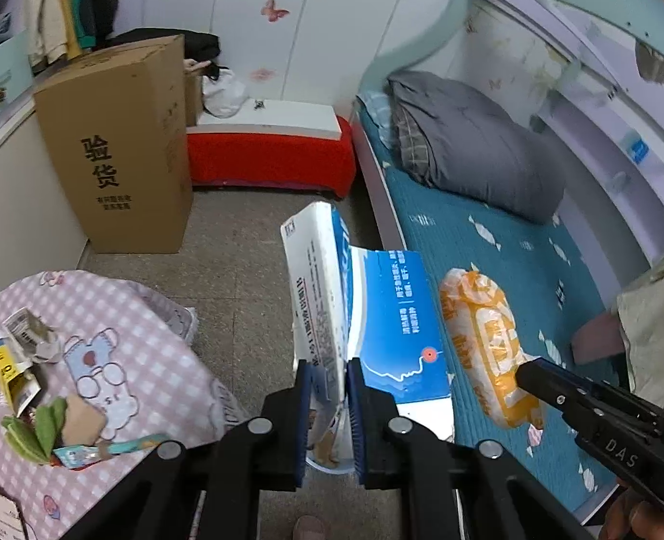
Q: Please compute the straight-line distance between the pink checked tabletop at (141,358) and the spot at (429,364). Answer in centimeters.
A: My estimate is 29.4 cm.
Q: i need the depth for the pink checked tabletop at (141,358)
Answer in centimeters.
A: It's 26.8 cm away.
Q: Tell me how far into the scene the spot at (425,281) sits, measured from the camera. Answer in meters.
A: That's 0.166 m.
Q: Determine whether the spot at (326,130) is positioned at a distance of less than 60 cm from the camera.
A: no
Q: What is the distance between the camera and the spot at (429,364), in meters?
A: Approximately 0.138 m.
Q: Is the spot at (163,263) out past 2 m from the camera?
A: no
